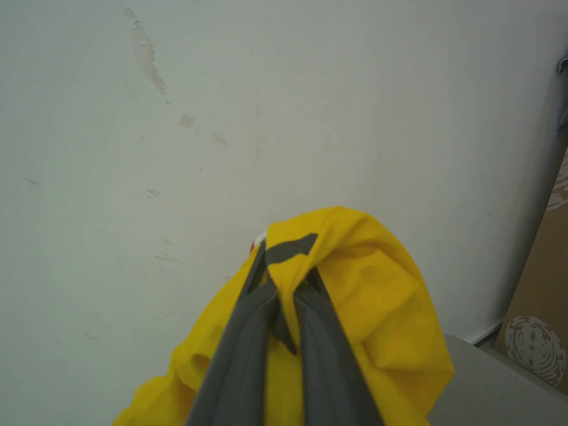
depth reading for the spot at pixel (208,287): 45.3 cm
farther target (the spot at pixel (154,112), the spot at pixel (338,35)): the spot at pixel (338,35)
depth difference (the spot at pixel (488,237) farther than the spot at pixel (451,67)): 26.4 cm
distance from the spot at pixel (154,112) to the spot at pixel (338,35): 26.7 cm
